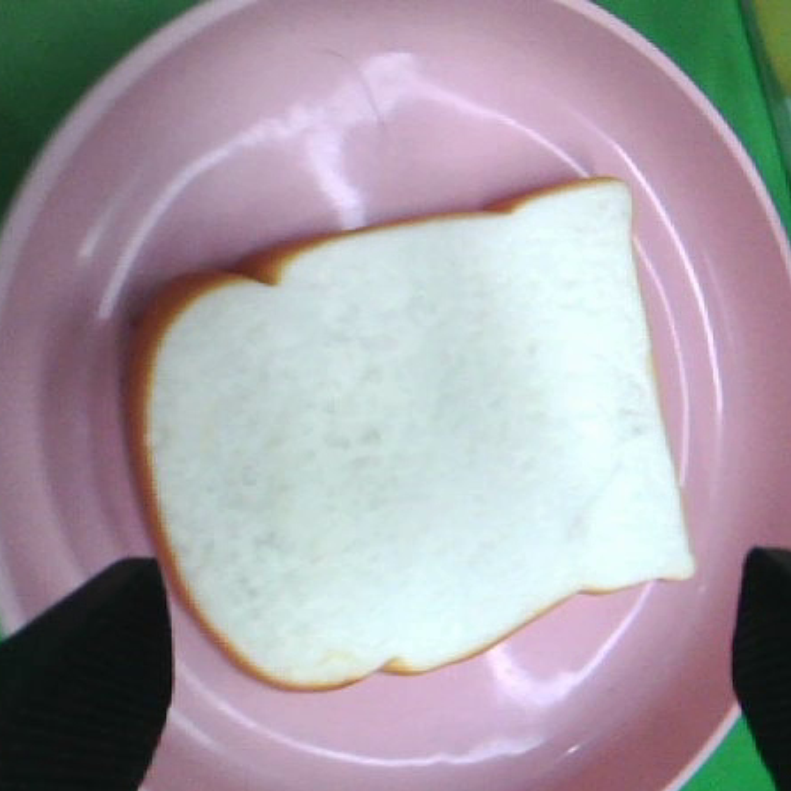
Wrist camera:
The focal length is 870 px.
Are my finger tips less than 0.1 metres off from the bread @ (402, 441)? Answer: yep
